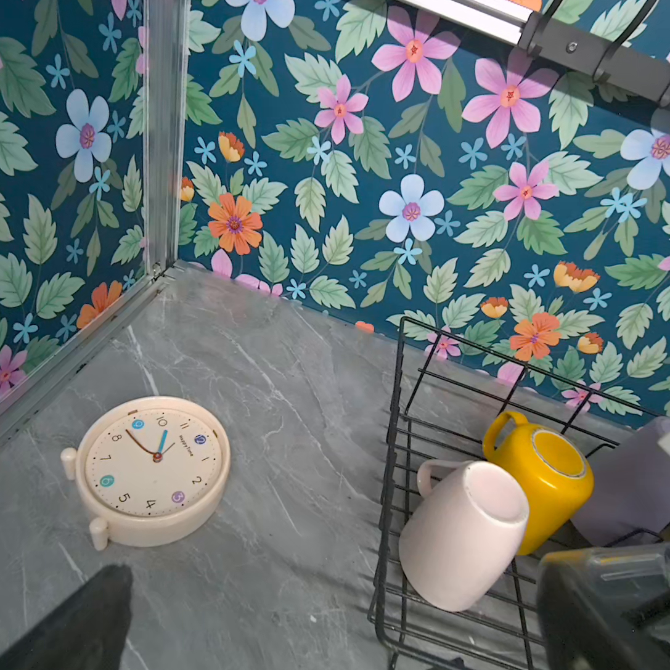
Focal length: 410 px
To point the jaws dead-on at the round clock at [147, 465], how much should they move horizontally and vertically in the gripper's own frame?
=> left by 0.159 m; down by 0.154 m
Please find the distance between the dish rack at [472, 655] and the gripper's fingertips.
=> around 0.309 m
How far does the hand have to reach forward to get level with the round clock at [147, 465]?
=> around 0.220 m
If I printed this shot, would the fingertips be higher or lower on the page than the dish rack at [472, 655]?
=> higher
